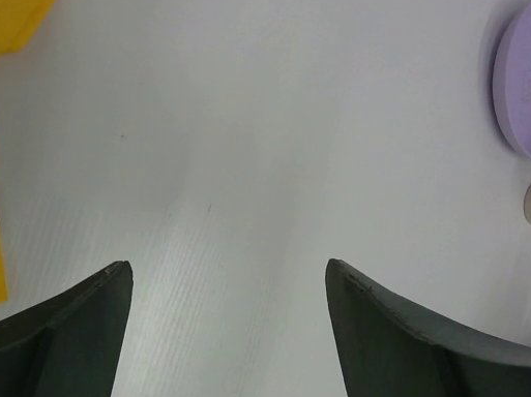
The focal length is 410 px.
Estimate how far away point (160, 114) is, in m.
0.292
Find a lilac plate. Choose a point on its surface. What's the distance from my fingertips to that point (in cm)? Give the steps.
Where the fingertips would meet: pixel (227, 270), depth ≈ 14.9 cm
Lilac plate: pixel (522, 70), depth ≈ 50.0 cm
Forward = object depth − fingertip depth = 50.0 − 14.9 = 35.1 cm
Right of the fingertips ≈ 37.2 cm
Down from the fingertips ≈ -20.5 cm
Total distance = √(forward² + right² + down²) = √(35.1² + 37.2² + (-20.5)²) = 55.1 cm
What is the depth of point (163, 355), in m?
0.310
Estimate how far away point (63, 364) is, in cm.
9.0
